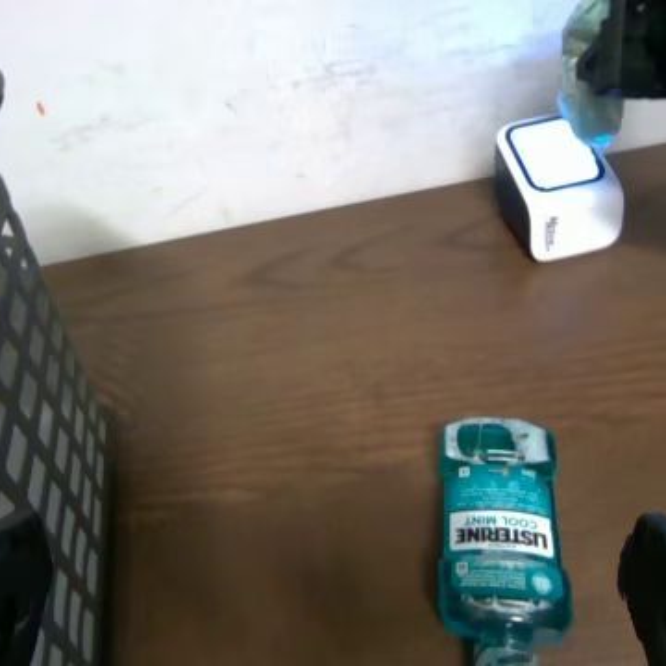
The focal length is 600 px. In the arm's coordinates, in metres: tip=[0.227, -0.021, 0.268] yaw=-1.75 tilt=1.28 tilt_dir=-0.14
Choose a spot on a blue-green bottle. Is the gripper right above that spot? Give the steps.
Blue-green bottle: at (504, 579)
Spot straight below the gripper: below the picture
Gap right in the picture ≈ 0.066 m
Gap up in the picture ≈ 0.099 m
Picture right, in the arm's axes = (cos(yaw), sin(yaw)) = (cos(-1.75), sin(-1.75)) = (-0.178, -0.984)
Picture up, in the arm's axes = (-sin(yaw), cos(yaw)) = (0.984, -0.178)
Move = gap right × picture right + gap up × picture up = 0.066 × (-0.178, -0.984) + 0.099 × (0.984, -0.178) = (0.086, -0.083) m
New position = tip + move = (0.227, -0.021) + (0.086, -0.083) = (0.313, -0.104) m
Distance to move = √(0.086² + (-0.083)²) = 0.120 m
Lined up (within 0.02 m)? 0.120 ≥ 0.02, so no
